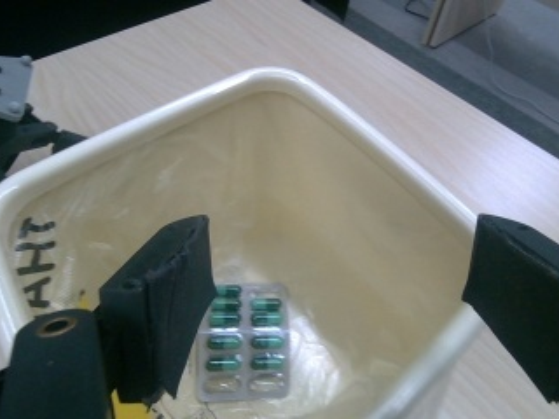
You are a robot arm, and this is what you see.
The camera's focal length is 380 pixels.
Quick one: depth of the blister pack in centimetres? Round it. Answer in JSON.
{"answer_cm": 25}
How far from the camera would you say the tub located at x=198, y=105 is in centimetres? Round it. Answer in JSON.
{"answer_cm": 18}
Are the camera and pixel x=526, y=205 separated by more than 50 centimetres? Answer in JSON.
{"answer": false}
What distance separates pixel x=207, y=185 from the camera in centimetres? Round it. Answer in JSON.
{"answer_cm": 23}
